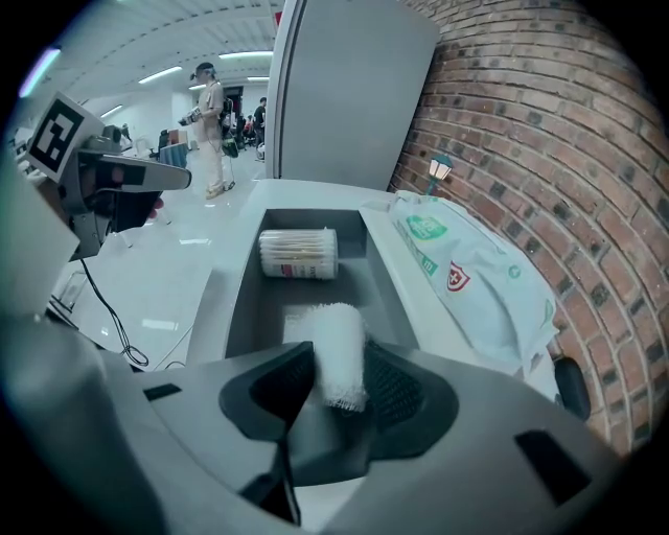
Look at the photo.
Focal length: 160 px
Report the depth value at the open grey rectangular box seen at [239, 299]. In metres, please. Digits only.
0.105
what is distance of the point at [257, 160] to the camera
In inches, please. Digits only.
123.0
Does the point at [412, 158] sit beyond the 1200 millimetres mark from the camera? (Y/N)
N
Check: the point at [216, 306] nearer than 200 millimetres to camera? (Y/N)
Y
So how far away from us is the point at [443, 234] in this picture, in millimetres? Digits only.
102
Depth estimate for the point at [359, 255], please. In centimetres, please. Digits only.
22.1
